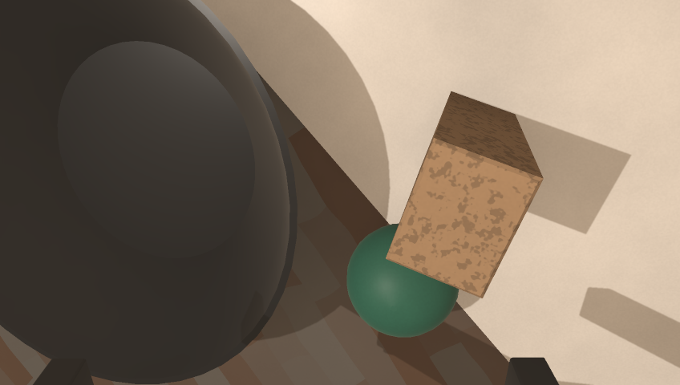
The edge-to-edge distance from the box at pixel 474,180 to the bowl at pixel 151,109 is 32 mm.
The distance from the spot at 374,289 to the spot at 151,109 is 116 mm.
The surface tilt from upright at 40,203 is 38 degrees.
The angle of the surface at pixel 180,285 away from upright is 38 degrees.
